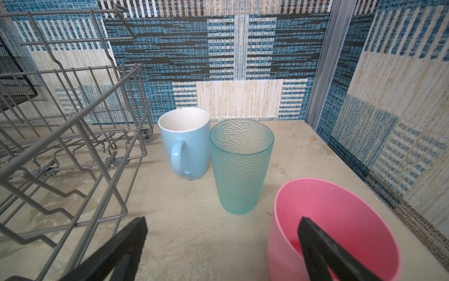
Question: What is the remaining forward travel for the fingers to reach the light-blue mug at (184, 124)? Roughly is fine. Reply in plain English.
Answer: The fingertips would draw level with the light-blue mug after a forward move of 22cm.

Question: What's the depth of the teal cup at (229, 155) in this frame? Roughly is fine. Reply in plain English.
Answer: The camera sees the teal cup at (229, 155) at a depth of 17cm.

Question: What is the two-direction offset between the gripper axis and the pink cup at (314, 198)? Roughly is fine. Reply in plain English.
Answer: In the end effector's frame, pointing the fingers straight at the pink cup at (314, 198) calls for a shift of 9cm right and 3cm down.

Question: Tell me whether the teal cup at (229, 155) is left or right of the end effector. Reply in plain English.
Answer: From the hand's current position, the teal cup at (229, 155) is to the right.

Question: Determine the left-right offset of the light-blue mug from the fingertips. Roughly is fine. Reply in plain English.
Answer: The off-center distance of the light-blue mug from the gripper centerline is 7cm left.

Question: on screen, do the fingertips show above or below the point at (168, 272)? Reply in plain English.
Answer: The fingertips appear above the point at (168, 272) in the photo.

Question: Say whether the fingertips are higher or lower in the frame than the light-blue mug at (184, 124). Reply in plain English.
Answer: The fingertips are lower in the frame.

